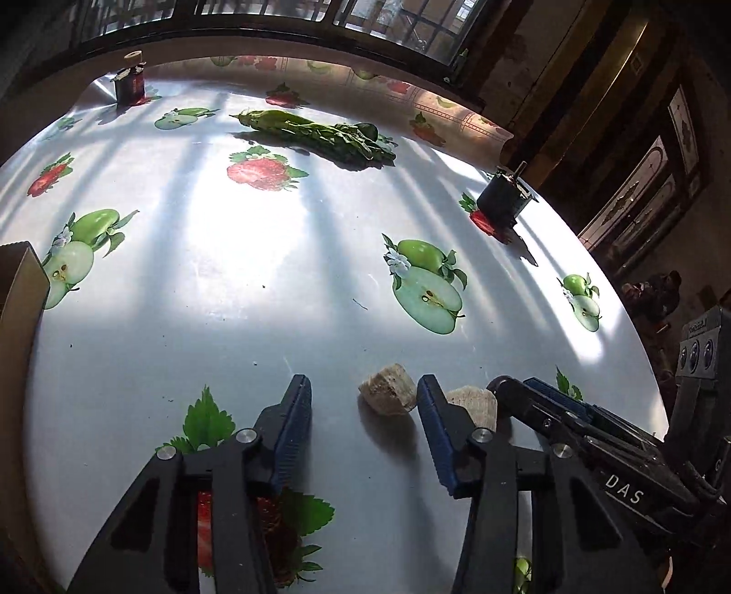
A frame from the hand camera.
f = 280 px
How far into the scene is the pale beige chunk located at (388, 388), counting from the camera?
Roughly 11.9 cm from the viewpoint.
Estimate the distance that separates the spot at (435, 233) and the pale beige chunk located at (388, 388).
Somewhere around 17.4 cm.
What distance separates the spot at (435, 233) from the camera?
24.7 cm.
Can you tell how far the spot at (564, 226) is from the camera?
The spot at (564, 226) sits about 36.1 cm away.
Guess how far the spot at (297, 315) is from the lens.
Close to 14.9 cm.
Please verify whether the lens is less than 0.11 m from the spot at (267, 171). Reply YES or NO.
NO
